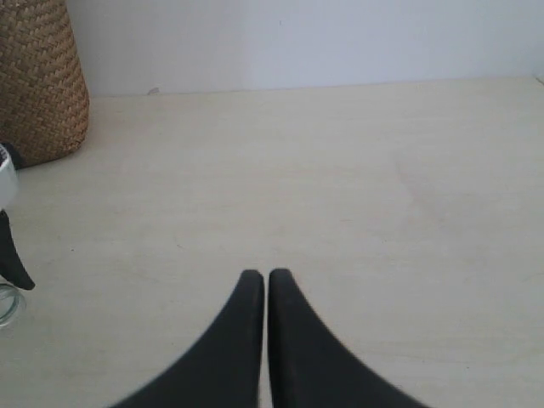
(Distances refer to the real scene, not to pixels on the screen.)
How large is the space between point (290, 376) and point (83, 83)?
0.59 meters

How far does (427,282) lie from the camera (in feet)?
1.09

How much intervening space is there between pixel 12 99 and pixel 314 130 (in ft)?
1.16

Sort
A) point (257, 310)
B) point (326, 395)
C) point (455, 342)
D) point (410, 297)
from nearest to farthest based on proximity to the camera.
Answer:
point (326, 395)
point (257, 310)
point (455, 342)
point (410, 297)

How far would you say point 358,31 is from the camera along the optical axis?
0.60 m

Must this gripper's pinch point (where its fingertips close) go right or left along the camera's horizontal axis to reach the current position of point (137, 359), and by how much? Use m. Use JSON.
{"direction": "left", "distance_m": 0.093}

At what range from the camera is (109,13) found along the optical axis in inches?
23.51

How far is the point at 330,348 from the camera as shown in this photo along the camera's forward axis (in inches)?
3.04

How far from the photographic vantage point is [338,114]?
1.905ft

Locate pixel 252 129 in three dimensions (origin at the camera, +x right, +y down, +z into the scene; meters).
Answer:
(-0.023, -0.079, 0.561)

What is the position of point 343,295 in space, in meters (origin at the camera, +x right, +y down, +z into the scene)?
(0.057, 0.083, 0.328)

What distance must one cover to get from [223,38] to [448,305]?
18.60 inches

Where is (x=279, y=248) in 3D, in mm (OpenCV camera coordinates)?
(8, 54, 374)

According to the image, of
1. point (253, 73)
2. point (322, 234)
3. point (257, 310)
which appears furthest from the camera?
point (253, 73)

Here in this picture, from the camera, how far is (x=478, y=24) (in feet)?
1.93

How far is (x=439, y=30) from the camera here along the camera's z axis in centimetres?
59.5

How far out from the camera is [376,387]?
0.06m

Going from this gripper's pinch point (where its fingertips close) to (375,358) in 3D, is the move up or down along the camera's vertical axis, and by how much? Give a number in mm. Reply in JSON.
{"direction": "down", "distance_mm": 82}

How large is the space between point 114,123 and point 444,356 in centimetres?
51.0

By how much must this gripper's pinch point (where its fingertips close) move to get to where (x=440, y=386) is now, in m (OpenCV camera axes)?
(0.108, 0.092, 0.146)

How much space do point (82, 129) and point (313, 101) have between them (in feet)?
1.05

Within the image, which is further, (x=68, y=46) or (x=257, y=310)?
(x=68, y=46)

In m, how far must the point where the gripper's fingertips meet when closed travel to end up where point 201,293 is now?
0.23

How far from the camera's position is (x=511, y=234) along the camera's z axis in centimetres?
36.9

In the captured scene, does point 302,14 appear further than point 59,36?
Yes

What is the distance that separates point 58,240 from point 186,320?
0.558 feet

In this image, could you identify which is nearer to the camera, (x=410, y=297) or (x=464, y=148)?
(x=410, y=297)
